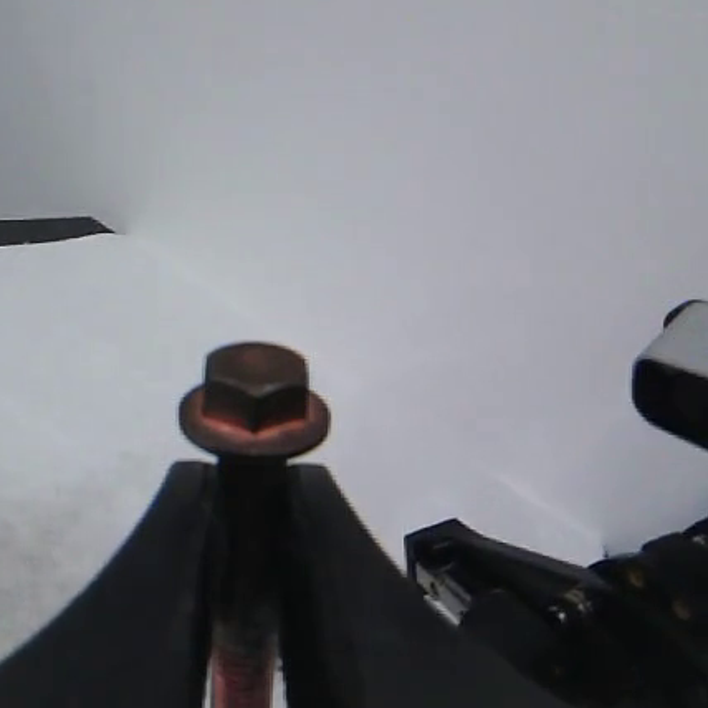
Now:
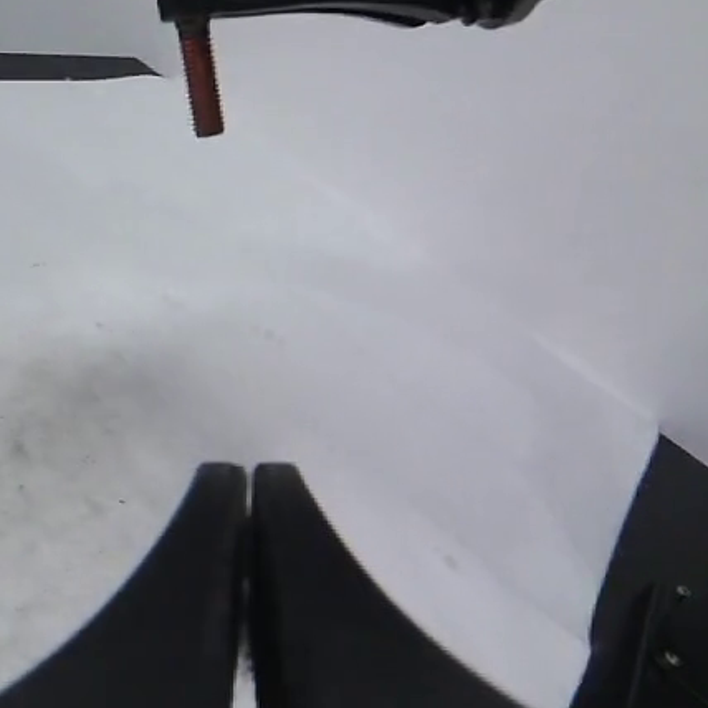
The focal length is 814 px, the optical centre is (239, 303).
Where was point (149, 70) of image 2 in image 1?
[104, 228]
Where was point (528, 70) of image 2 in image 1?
[452, 219]
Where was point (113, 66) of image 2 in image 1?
[70, 227]
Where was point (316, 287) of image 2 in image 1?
hidden
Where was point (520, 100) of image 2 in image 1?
[448, 245]
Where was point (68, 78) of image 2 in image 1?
[27, 242]
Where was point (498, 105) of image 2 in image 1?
[429, 250]
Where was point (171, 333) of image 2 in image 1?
[128, 490]
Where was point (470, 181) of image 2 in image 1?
[411, 320]
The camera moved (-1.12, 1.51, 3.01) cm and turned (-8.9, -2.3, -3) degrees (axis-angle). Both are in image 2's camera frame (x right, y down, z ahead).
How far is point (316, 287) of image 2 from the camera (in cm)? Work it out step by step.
In image 1: hidden, so can't triangulate
Depth by eye ≈ 65.0 cm
